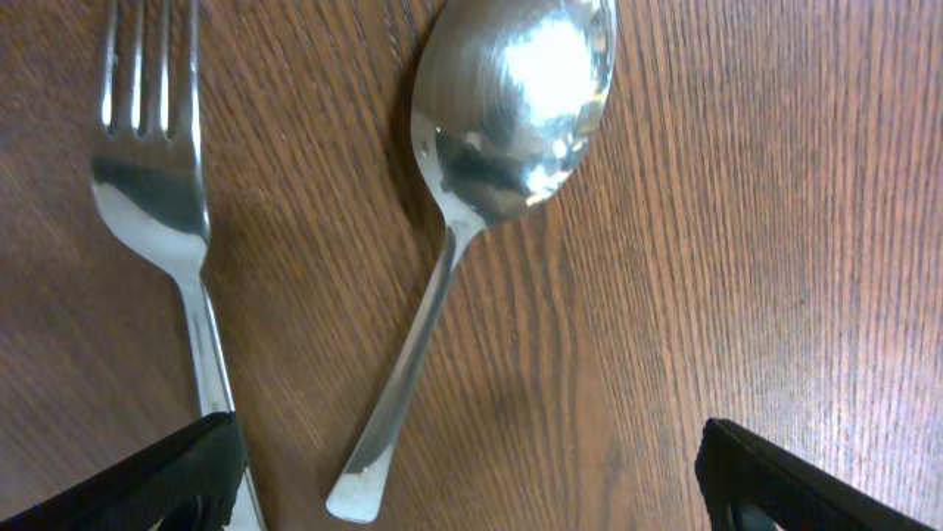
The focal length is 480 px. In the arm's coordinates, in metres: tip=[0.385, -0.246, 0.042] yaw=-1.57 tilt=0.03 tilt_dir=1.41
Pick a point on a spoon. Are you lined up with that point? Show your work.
Spoon: pixel (519, 56)
Spot straight below the gripper: (472, 313)
Offset right in the picture ≈ 0.009 m
Offset up in the picture ≈ 0.069 m
Picture right, in the arm's axes = (cos(yaw), sin(yaw)) = (cos(-1.57), sin(-1.57)) = (0.001, -1.000)
Picture up, in the arm's axes = (-sin(yaw), cos(yaw)) = (1.000, 0.001)
Move = offset right × picture right + offset up × picture up = 0.009 × (0.001, -1.000) + 0.069 × (1.000, 0.001) = (0.069, -0.009) m
Goal = tip + move = (0.385, -0.246) + (0.069, -0.009) = (0.454, -0.255) m
Distance to move = √(0.069² + (-0.009)²) = 0.070 m
Lined up (within 0.02 m)? 0.070 ≥ 0.02, so no
